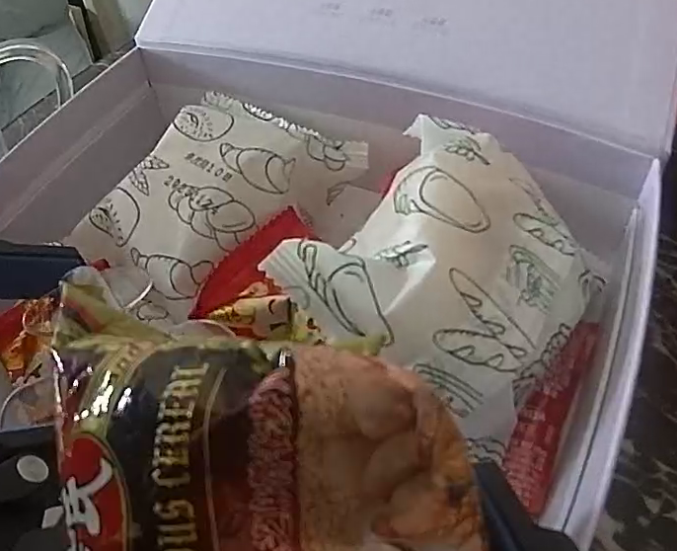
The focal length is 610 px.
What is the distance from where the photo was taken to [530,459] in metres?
0.17

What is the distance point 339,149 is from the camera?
0.702 ft

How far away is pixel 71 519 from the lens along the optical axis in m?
0.08

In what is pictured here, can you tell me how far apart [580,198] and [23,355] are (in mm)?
200

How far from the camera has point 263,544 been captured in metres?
0.08

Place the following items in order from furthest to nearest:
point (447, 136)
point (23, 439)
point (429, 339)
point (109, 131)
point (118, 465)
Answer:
point (109, 131) → point (447, 136) → point (429, 339) → point (23, 439) → point (118, 465)

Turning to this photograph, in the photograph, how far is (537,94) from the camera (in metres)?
0.19

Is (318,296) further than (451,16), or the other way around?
(451,16)

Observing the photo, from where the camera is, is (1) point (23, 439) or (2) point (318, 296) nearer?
(1) point (23, 439)

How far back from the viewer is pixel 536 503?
0.16 metres

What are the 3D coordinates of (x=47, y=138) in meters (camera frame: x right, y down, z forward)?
(-0.116, -0.057, 0.221)

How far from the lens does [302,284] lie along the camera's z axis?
0.15m

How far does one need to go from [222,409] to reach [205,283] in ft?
0.38

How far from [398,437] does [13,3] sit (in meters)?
0.83

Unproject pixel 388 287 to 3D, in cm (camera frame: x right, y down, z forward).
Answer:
(1.2, 0.3, 14.5)

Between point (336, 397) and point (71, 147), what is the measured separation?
0.654 feet

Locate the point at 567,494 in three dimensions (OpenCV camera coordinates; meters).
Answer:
(0.058, 0.053, 0.136)

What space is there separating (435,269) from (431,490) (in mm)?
69

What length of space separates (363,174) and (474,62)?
58 millimetres

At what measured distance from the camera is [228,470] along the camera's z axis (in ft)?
0.26

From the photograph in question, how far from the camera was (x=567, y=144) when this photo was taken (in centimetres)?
19.0

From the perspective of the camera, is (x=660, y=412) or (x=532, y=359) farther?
(x=660, y=412)

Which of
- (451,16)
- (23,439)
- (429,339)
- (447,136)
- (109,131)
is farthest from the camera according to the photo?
(109,131)
